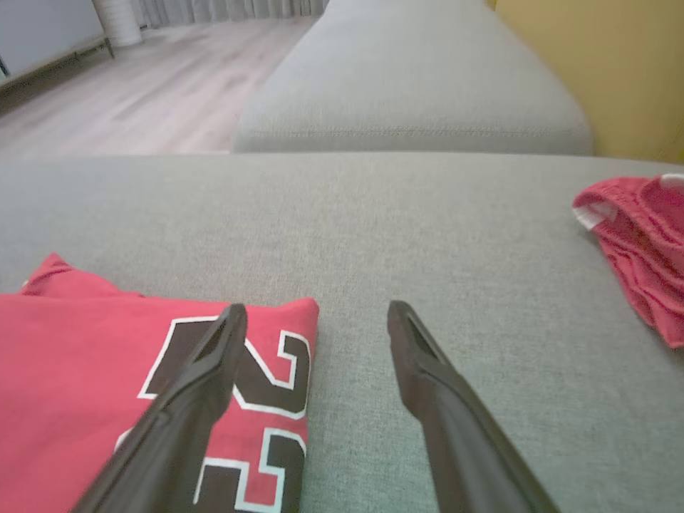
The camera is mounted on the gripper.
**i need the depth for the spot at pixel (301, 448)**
About 5.5 in.

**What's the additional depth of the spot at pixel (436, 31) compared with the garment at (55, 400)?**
About 26.0 in.

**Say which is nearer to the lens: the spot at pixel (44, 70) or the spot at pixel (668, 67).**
The spot at pixel (668, 67).

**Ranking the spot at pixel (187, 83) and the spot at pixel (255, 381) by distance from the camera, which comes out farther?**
The spot at pixel (187, 83).

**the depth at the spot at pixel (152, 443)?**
About 2.3 in.

